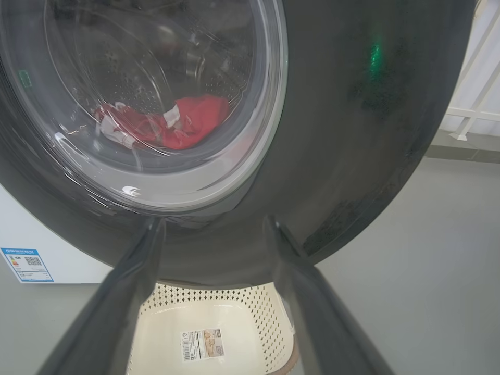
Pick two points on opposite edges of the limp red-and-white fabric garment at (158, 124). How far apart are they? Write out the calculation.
Physical size ≈ 20.4 cm
Endpoints: (96, 130), (225, 119)
Size in the image = sqrt((225 - 96)^2 + (130 - 119)^2) = 129 px
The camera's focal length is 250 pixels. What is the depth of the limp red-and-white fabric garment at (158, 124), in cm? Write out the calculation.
Depth = focal length * physical size / size in the image = 250 * 20.4 / 129 = 39.5 cm
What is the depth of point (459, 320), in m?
0.549
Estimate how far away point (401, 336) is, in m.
0.514
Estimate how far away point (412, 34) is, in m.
0.131
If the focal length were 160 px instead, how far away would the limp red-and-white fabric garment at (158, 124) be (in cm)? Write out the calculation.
Depth = focal length * physical size / size in the image = 160 * 20.4 / 129 = 25.3 cm
